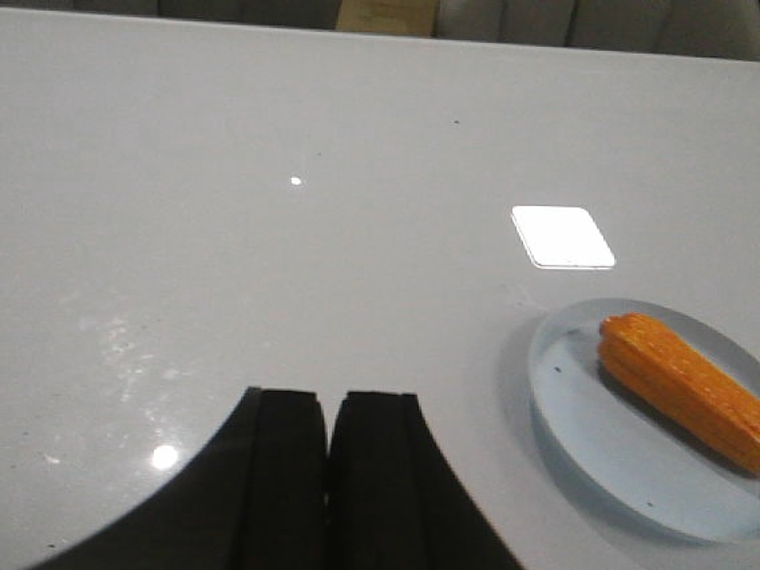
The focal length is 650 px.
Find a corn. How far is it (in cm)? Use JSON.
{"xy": [645, 355], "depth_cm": 43.6}
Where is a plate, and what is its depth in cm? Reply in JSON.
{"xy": [648, 464], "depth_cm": 41.9}
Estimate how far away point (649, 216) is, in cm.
61.3
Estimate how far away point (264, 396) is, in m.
0.116
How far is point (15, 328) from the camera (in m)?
0.432
